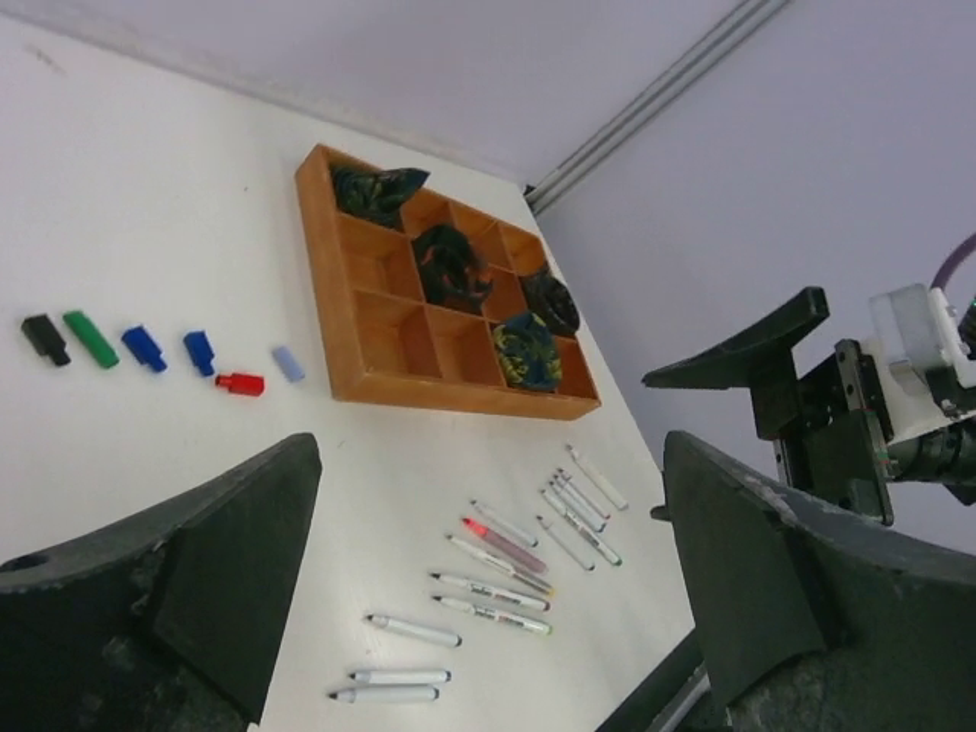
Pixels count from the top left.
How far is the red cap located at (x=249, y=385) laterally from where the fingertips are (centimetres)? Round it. 18 left
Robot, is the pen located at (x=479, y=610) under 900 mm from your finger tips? yes
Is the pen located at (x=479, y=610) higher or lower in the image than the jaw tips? lower
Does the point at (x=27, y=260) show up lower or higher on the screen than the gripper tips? higher
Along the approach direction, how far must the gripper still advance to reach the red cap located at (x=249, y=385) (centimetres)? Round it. 19
